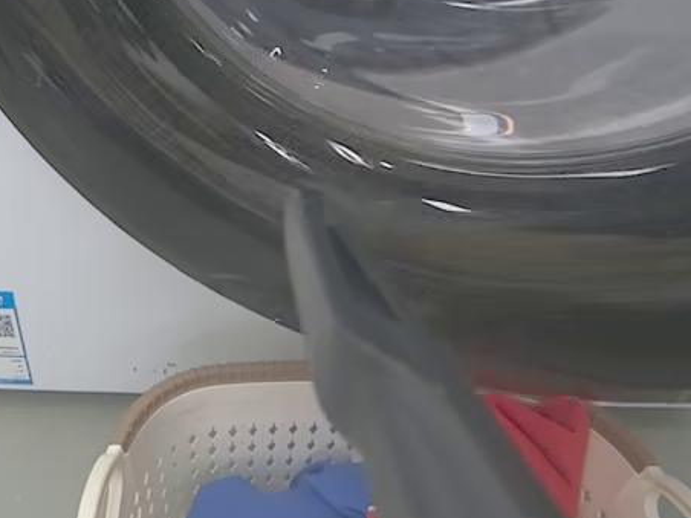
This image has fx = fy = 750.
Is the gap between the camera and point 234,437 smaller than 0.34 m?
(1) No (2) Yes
(1)
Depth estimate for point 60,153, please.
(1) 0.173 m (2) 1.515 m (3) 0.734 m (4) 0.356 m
(4)
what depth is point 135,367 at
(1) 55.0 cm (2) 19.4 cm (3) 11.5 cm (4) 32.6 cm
(1)
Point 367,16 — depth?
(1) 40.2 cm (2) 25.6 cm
(1)
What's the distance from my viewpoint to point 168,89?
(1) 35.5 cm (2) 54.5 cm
(1)
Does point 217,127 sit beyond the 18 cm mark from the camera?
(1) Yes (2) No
(1)
